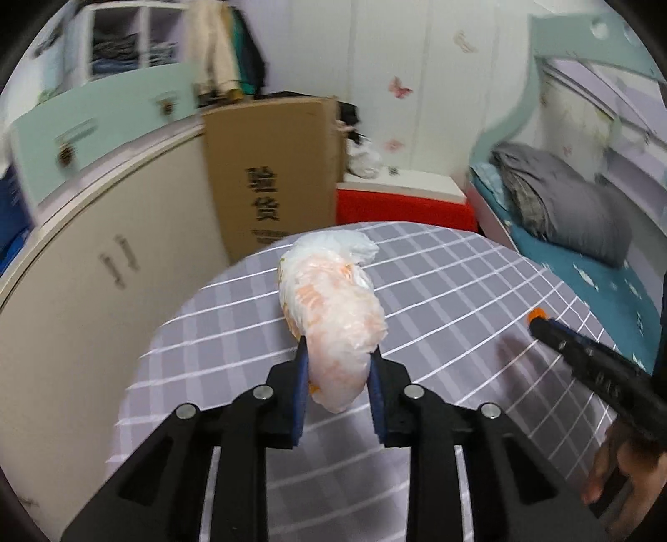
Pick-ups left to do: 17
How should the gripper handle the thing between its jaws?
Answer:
Hold it with a gentle but steady grip so the thin plastic doesn't tear or slip.
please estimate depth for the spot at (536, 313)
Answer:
6.4 in
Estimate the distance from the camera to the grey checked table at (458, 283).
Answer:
10.3 in
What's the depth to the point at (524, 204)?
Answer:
32.8 in
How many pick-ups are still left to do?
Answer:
There are 17 pick-ups left to do.
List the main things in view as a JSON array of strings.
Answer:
["black gripper jaws", "white plastic bag with something orange inside", "checked cloth surface", "cardboard box", "cabinet with handles", "hanging clothes", "bed with bedding", "second black gripper", "hand"]
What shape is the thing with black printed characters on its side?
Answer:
It is shaped like a rectangular block with straight edges.
